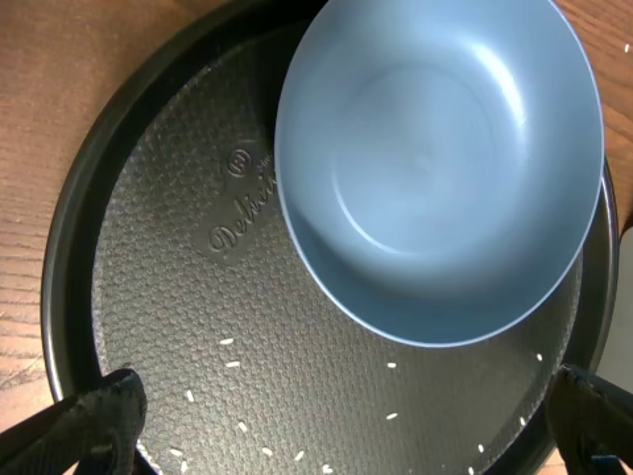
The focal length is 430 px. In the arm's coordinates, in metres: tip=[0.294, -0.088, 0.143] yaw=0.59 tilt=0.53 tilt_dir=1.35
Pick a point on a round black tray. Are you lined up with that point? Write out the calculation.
Round black tray: at (222, 61)
Where the gripper would land: (237, 274)
Gap right in the picture ≈ -0.007 m
Gap up in the picture ≈ 0.110 m
Picture right, in the arm's axes = (cos(yaw), sin(yaw)) = (cos(0.59), sin(0.59)) = (0.831, 0.556)
Picture up, in the arm's axes = (-sin(yaw), cos(yaw)) = (-0.556, 0.831)
Move = gap right × picture right + gap up × picture up = -0.007 × (0.831, 0.556) + 0.110 × (-0.556, 0.831) = (-0.067, 0.088) m
Goal = tip + move = (0.294, -0.088) + (-0.067, 0.088) = (0.227, 0.000) m
Distance to move = √((-0.067)² + 0.088²) = 0.111 m
Lined up (within 0.02 m)? 0.111 ≥ 0.02, so no
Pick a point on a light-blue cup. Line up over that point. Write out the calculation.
Light-blue cup: at (439, 153)
Where the gripper would land: (237, 274)
Gap right in the picture ≈ 0.124 m
Gap up in the picture ≈ 0.071 m
Picture right, in the arm's axes = (cos(yaw), sin(yaw)) = (cos(0.59), sin(0.59)) = (0.831, 0.556)
Picture up, in the arm's axes = (-sin(yaw), cos(yaw)) = (-0.556, 0.831)
Move = gap right × picture right + gap up × picture up = 0.124 × (0.831, 0.556) + 0.071 × (-0.556, 0.831) = (0.064, 0.128) m
Goal = tip + move = (0.294, -0.088) + (0.064, 0.128) = (0.358, 0.040) m
Distance to move = √(0.064² + 0.128²) = 0.143 m
Lined up already (within 0.02 m)? 0.143 ≥ 0.02, so no
